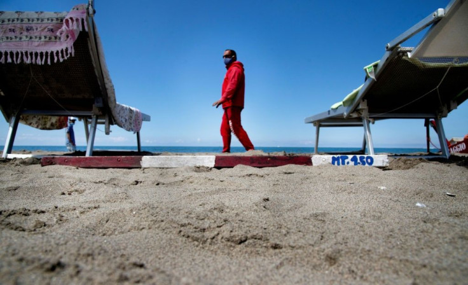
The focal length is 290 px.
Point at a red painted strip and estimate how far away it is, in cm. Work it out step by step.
Pixel: (94, 162)
Edges: (41, 161), (140, 162)
Size in pixels = √((140 − 41)² + (162 − 161)²) = 99 px
Real size ≈ 43.4 cm
Distance from the camera = focal length × real size ÷ size in pixels = 290 × 43.4 ÷ 99 = 127.1 cm
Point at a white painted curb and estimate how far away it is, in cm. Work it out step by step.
Pixel: (177, 161)
Edges: (141, 161), (214, 160)
Size in pixels = √((214 − 141)² + (161 − 160)²) = 73 px
Real size ≈ 32.4 cm
Distance from the camera = focal length × real size ÷ size in pixels = 290 × 32.4 ÷ 73 = 128.7 cm
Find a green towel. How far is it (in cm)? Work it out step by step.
Pixel: (356, 91)
Edges: (334, 109), (379, 60)
Size in pixels = √((379 − 334)² + (109 − 60)²) = 67 px
Real size ≈ 36.3 cm
Distance from the camera = focal length × real size ÷ size in pixels = 290 × 36.3 ÷ 67 = 157.1 cm
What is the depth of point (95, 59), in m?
1.391
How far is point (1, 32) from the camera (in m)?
1.347
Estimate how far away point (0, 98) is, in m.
1.571
